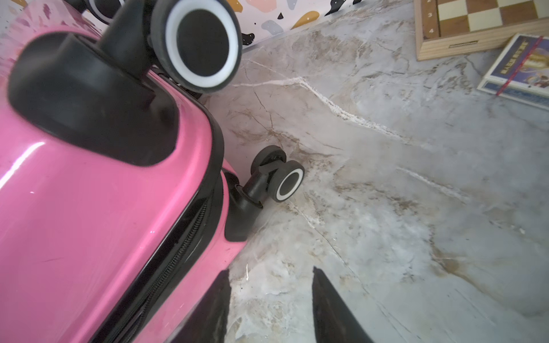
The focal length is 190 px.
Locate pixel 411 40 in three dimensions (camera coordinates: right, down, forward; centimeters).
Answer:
(19.9, -17.0, 27.1)

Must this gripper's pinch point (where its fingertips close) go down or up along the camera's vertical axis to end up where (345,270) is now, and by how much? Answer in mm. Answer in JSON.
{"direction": "down", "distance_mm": 52}

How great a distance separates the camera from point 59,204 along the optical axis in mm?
97

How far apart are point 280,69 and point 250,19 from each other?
14.0 centimetres

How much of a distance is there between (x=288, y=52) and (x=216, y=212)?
12.59 inches

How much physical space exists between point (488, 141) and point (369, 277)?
18.1 cm

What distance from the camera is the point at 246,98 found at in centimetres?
36.3

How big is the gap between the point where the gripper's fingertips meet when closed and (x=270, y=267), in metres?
0.161

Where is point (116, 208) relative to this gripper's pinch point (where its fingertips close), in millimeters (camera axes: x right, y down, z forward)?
(-91, -30, 17)

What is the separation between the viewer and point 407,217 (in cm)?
20.5

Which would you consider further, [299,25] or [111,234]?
[299,25]

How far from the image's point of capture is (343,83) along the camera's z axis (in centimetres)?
29.1

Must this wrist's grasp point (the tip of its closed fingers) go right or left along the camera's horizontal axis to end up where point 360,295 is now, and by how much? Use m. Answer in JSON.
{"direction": "right", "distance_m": 0.092}

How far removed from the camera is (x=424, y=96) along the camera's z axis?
23.9 cm

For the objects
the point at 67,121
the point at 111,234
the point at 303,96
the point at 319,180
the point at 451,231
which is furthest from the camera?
the point at 303,96

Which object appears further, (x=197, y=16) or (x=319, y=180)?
(x=319, y=180)

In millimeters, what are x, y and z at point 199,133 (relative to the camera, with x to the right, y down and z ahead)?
(-52, -25, 142)

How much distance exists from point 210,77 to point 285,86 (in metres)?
0.244

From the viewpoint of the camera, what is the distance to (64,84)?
3.65 inches

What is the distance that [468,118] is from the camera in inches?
8.38

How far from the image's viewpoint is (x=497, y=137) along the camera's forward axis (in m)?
0.198

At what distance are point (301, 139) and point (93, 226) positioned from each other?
24.2cm

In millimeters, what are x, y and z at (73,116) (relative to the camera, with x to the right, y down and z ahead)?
(-96, -24, 94)

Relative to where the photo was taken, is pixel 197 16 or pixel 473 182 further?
pixel 473 182

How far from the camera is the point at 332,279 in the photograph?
0.212 metres

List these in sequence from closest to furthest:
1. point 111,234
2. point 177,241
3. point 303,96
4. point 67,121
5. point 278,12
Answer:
point 67,121 → point 111,234 → point 177,241 → point 303,96 → point 278,12

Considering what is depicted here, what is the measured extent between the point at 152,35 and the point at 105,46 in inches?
1.04
